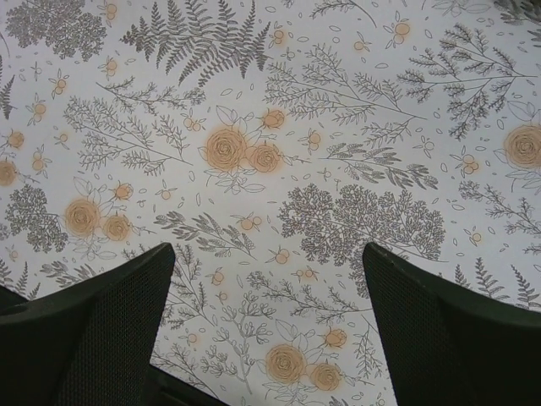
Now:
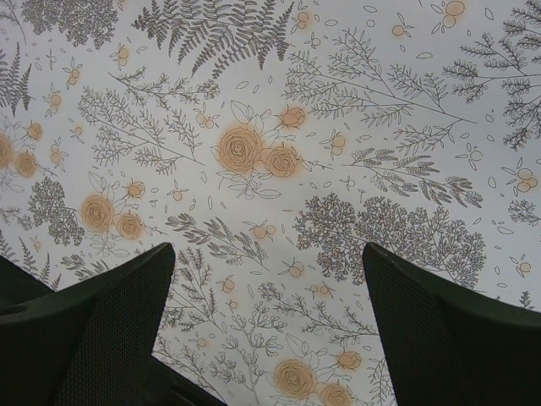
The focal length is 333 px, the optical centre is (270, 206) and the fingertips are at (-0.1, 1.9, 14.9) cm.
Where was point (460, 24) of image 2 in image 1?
[407, 41]
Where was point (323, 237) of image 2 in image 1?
[305, 224]
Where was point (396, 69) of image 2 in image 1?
[359, 77]
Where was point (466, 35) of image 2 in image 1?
[412, 49]
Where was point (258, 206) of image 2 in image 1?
[244, 199]
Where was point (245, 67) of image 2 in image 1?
[229, 76]
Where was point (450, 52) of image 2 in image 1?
[401, 63]
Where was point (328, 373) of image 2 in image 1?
[317, 353]
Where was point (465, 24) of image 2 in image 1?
[411, 41]
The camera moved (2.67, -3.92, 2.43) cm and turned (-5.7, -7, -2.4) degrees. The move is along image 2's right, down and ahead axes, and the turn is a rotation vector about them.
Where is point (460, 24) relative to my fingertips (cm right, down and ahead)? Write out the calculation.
Same point in image 1: (407, 41)
Lens distortion: small
With the camera's turn undone = (407, 41) rotated by (5.7, 7, 2.4) degrees = (476, -8)
Shift in y = -8 - 24 = -32 px
Pixels from centre = -8 - 206 = -214 px
Depth = (focal length · move down - pixels from centre · move ahead) / shift = (333 · (-3.92) - (-214) · 2.43) / (-32) = (-1305.36 - (-520.02)) / (-32) = -785.34 / (-32) = 24.5 cm
Right of the camera ≈ 14.2 cm
Down from the camera ≈ -13.6 cm
Offset = (right, down, depth) - fingertips = (14.2, -13.6, 24.5) - (-0.1, 1.9, 14.9) = (14.3, -15.5, 9.6) cm
Between the fingers? no
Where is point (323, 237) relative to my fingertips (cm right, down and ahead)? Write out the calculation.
Same point in image 1: (305, 224)
Lens distortion: small
With the camera's turn undone = (305, 224) rotated by (5.7, 7, 2.4) degrees = (347, 193)
Shift in y = 193 - 237 = -44 px
Pixels from centre = 193 - 206 = -13 px
Depth = (focal length · move down - pixels from centre · move ahead) / shift = (333 · (-3.92) - (-13) · 2.43) / (-44) = (-1305.36 - (-31.59)) / (-44) = -1273.77 / (-44) = 28.9 cm
Right of the camera = (x - centre x) · depth / focal length = (323 - 270) · 28.9 / 333 = 4.6 cm
Down from the camera = (y - centre y) · depth / focal length = (237 - 206) · 28.9 / 333 = 2.7 cm
Offset = (right, down, depth) - fingertips = (4.6, 2.7, 28.9) - (-0.1, 1.9, 14.9) = (4.7, 0.8, 14.0) cm
Between the fingers? no
